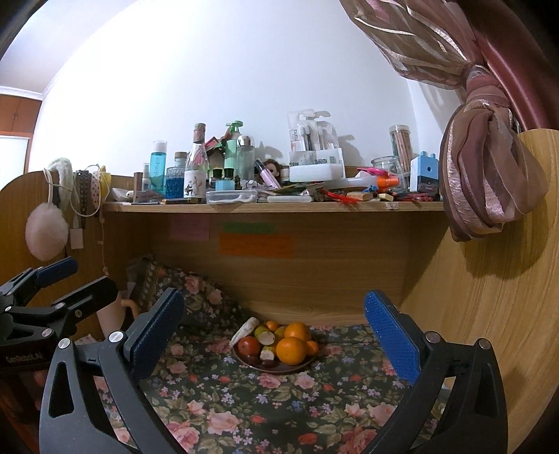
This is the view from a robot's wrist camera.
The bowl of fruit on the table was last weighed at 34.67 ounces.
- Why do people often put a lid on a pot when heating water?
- A lid traps heat and steam, so the water boils sooner.
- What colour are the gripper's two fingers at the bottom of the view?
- Black
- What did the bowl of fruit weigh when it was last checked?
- 34.67 ounces
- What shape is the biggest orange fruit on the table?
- It is round, like a ball.
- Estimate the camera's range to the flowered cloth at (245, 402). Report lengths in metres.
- 0.283 meters
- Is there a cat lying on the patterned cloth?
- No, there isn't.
